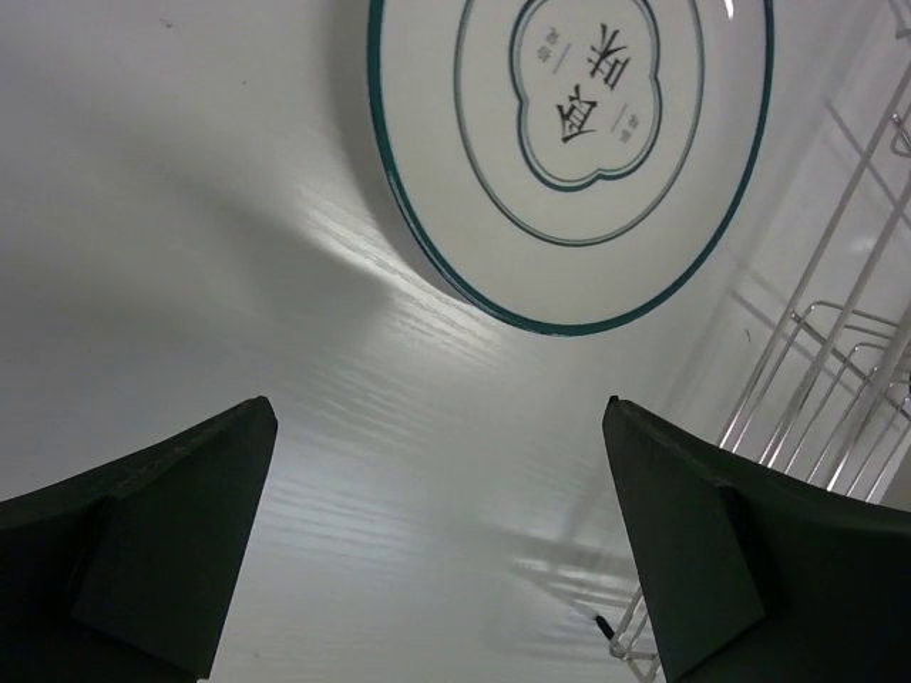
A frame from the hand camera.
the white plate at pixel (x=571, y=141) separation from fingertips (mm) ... 122
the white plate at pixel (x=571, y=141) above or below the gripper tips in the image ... above
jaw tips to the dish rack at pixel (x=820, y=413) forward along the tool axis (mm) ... 116
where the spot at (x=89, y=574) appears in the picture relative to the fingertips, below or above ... below
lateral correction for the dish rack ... right
